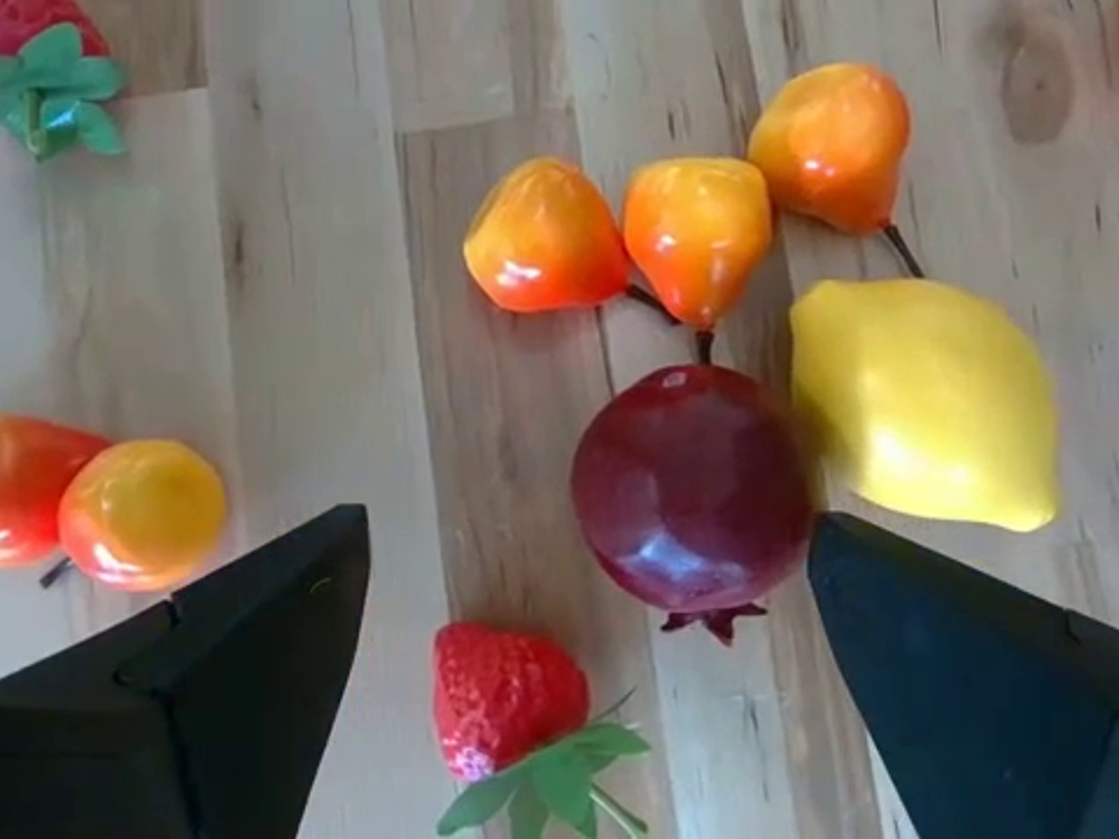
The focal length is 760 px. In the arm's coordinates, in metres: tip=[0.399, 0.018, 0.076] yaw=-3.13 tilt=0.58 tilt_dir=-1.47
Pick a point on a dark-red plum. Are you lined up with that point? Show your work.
Dark-red plum: at (691, 488)
Spot straight below the gripper: (592, 565)
Gap right in the image: about 0.017 m
Gap up in the image: about 0.013 m
Image right, in the arm's axes = (cos(yaw), sin(yaw)) = (cos(-3.13), sin(-3.13)) = (-1.000, -0.012)
Image up, in the arm's axes = (-sin(yaw), cos(yaw)) = (0.012, -1.000)
Move = gap right * image right + gap up * image up = 0.017 * (-1.000, -0.012) + 0.013 * (0.012, -1.000) = (-0.017, -0.013) m
New position = tip + move = (0.399, 0.018) + (-0.017, -0.013) = (0.382, 0.005) m
Distance to move = sqrt((-0.017)^2 + (-0.013)^2) = 0.021 m
Lined up (within 0.02 m)? 0.021 >= 0.02, so no
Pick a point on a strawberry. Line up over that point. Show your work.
Strawberry: at (504, 698)
Spot straight below the gripper: (592, 565)
Gap right in the image: about -0.017 m
Gap up in the image: about -0.025 m
Image right, in the arm's axes = (cos(yaw), sin(yaw)) = (cos(-3.13), sin(-3.13)) = (-1.000, -0.012)
Image up, in the arm's axes = (-sin(yaw), cos(yaw)) = (0.012, -1.000)
Move = gap right * image right + gap up * image up = -0.017 * (-1.000, -0.012) + (-0.025) * (0.012, -1.000) = (0.017, 0.025) m
New position = tip + move = (0.399, 0.018) + (0.017, 0.025) = (0.416, 0.043) m
Distance to move = sqrt(0.017^2 + 0.025^2) = 0.030 m
Already lined up (within 0.02 m)? 0.030 >= 0.02, so no
